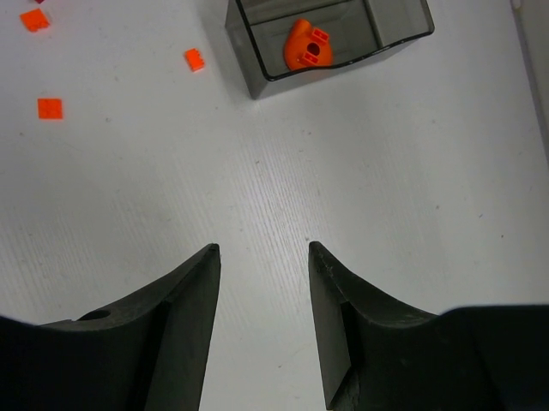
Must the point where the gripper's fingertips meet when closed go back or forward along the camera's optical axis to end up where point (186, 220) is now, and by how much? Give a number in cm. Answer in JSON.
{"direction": "forward", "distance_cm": 14.7}

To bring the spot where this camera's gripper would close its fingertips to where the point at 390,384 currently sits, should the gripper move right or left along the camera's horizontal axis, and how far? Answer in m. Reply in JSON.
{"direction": "right", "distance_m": 0.024}

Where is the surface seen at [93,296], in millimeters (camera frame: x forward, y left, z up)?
(278, 151, -73)

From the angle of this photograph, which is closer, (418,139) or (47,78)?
(47,78)

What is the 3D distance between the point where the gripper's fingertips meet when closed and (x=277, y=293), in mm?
181

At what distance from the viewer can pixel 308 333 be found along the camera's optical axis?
0.329m

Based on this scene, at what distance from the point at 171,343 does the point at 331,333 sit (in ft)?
0.136

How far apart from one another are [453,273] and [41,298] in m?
0.399

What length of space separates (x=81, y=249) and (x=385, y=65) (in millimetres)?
334

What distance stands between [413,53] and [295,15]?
0.134m

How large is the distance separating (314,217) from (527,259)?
280mm

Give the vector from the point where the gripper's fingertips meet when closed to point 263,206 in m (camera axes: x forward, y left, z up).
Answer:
(0.166, 0.006, 0.020)

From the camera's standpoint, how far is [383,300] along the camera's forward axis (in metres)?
0.083

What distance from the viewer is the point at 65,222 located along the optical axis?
27.1 cm

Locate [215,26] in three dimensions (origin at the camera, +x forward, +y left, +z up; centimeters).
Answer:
(30.0, 5.4, 16.2)

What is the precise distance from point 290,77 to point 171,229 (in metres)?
0.160

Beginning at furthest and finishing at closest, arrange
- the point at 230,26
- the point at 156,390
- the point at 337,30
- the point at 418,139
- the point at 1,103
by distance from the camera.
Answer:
1. the point at 418,139
2. the point at 337,30
3. the point at 230,26
4. the point at 1,103
5. the point at 156,390

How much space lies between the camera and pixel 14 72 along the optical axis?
260mm

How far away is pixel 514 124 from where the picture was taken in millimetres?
394

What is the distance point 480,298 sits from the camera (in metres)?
0.385

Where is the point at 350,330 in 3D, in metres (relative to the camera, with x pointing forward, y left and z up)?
(0.069, -0.015, -0.025)

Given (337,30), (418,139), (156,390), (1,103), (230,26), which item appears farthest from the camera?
(418,139)

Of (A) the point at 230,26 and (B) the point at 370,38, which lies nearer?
(A) the point at 230,26

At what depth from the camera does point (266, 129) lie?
1.032 feet

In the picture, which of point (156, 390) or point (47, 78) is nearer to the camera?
point (156, 390)

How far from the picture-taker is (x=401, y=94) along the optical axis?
0.352 m

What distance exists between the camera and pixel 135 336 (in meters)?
0.063
